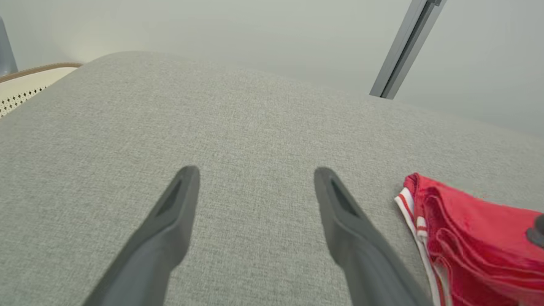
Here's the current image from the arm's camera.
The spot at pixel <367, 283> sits 6.7 centimeters from the camera.
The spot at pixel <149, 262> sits 6.9 centimeters from the camera.
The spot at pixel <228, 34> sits 71.6 centimeters from the camera.
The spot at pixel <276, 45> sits 71.9 centimeters from the camera.
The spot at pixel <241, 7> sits 67.7 centimeters from the camera.
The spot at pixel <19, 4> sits 72.8 centimeters from the camera.
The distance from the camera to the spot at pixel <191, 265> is 18.8 centimeters.
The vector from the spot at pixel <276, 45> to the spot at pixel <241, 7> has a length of 11.5 centimeters.
